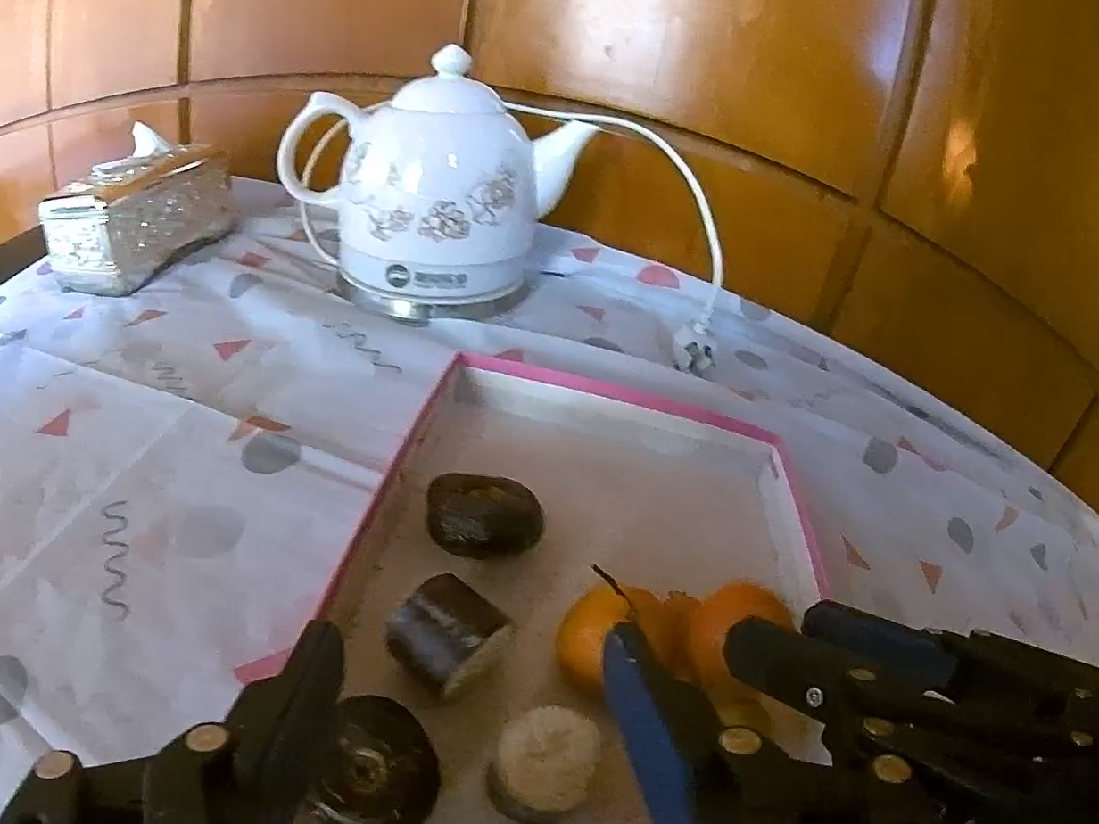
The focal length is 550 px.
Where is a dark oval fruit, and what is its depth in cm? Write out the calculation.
Position in the image: (482, 515)
Edge pixels: (425, 516), (543, 516)
Apparent span = 543 - 425 = 118 px
Real span ≈ 4.6 cm
Distance from the camera = focal length * real span / apparent span = 550 * 4.6 / 118 = 21.4 cm
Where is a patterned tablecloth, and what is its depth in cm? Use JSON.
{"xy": [55, 470], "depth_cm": 23.0}
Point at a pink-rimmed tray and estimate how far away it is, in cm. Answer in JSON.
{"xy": [379, 488], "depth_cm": 20.2}
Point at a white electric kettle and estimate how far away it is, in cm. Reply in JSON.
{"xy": [436, 200], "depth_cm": 31.8}
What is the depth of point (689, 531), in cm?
24.6
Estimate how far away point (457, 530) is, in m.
0.197
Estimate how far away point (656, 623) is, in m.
0.169
